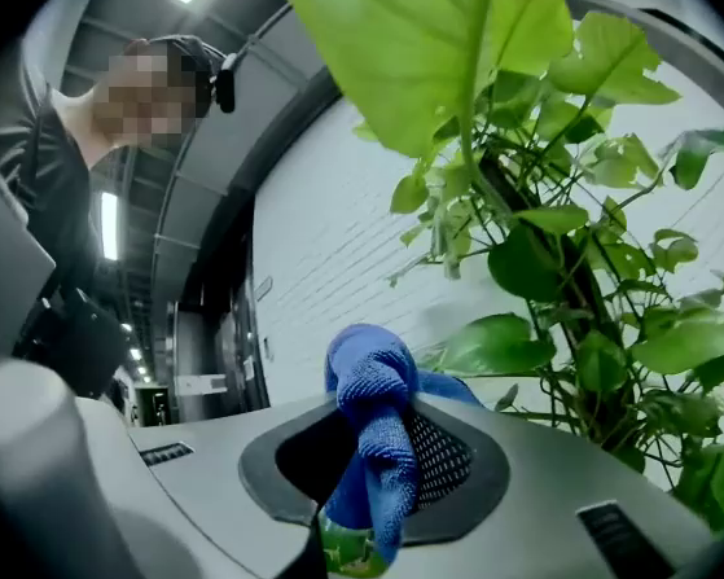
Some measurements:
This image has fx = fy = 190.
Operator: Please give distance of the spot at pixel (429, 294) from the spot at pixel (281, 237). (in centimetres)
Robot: 125 cm
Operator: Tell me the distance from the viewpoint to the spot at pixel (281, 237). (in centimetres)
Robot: 149 cm
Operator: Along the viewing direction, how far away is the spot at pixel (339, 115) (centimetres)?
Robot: 140 cm
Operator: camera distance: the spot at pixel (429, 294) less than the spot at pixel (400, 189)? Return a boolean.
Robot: False
